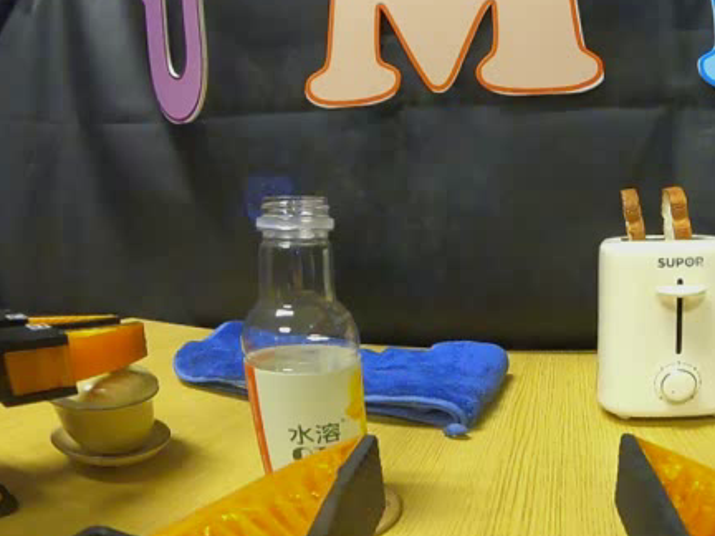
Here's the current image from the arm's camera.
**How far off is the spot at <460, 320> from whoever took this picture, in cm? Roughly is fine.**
62 cm.

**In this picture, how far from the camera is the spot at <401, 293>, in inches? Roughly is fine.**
25 in.

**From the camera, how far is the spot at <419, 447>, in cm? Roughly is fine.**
37 cm.

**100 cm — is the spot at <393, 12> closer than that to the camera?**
Yes.

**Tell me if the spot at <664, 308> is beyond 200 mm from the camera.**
Yes.

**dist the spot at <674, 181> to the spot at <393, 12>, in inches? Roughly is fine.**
17 in.

